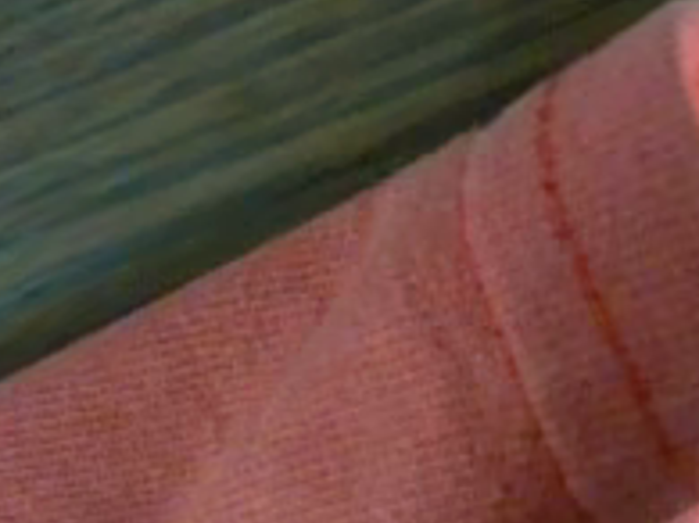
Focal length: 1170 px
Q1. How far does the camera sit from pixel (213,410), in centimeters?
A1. 9.5 cm.

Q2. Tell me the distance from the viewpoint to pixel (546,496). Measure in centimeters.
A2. 8.6 cm.

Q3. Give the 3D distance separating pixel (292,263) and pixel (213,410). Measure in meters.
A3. 0.014 m.

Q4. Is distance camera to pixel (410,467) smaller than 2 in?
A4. No.

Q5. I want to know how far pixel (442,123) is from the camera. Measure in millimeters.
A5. 86 mm.

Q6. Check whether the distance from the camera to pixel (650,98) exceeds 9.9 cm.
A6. No.

